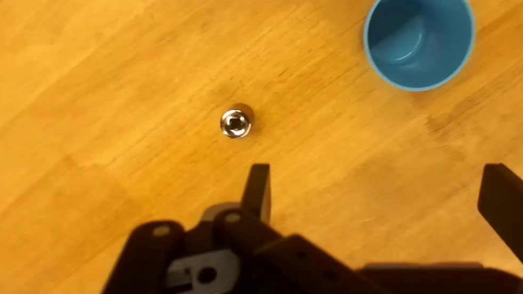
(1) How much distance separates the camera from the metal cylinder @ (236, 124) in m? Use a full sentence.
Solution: Judging by eye, the metal cylinder @ (236, 124) is 0.355 metres from the camera.
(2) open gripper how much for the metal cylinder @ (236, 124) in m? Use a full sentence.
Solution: The metal cylinder @ (236, 124) measures 0.029 metres across.
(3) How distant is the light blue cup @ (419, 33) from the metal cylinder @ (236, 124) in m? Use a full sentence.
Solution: The real-world distance between the metal cylinder @ (236, 124) and the light blue cup @ (419, 33) is approximately 0.182 metres.
